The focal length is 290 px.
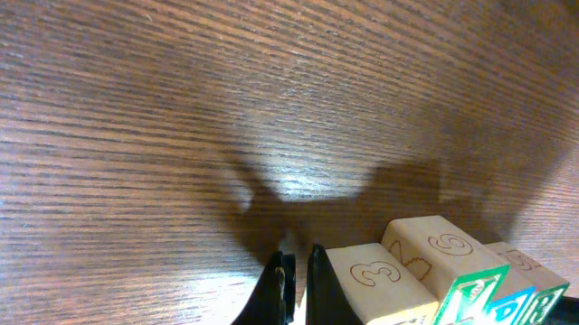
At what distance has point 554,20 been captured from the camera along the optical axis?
0.341 ft

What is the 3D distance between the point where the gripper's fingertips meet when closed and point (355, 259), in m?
0.025

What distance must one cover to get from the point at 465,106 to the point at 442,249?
5.1cm

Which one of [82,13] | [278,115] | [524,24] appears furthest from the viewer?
[524,24]

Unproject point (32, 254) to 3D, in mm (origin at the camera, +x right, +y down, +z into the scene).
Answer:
(-59, 21, 67)

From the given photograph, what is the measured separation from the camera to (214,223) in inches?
3.26

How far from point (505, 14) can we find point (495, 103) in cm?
3.1

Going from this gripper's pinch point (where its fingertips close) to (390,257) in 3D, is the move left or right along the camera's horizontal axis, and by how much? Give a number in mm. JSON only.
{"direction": "right", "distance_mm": 38}

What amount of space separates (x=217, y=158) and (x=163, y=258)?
3.3cm

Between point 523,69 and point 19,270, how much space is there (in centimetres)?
16.6

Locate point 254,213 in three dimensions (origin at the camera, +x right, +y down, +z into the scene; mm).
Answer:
(-10, 15, 87)

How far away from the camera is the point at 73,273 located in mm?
72

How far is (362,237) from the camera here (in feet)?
0.362

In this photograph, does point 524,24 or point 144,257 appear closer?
point 144,257

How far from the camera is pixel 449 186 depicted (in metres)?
0.119

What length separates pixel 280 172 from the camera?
8.4 centimetres

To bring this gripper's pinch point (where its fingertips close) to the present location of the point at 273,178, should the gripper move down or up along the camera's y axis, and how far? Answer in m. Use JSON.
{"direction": "up", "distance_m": 0.029}

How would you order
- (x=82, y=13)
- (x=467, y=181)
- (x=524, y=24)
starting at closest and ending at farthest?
(x=82, y=13), (x=524, y=24), (x=467, y=181)

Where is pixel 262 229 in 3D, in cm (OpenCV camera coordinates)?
(-0.8, 2.1, 9.0)

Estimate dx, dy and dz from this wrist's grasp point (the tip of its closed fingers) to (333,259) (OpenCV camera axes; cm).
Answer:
(1.6, 0.0, 0.6)

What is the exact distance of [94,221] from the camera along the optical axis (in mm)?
69

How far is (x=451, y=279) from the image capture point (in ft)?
0.296

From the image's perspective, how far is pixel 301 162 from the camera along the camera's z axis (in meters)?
0.086

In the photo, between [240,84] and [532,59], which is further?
[532,59]

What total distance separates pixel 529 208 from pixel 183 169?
0.578ft

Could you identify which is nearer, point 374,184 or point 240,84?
point 240,84

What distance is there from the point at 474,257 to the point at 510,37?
0.076 m
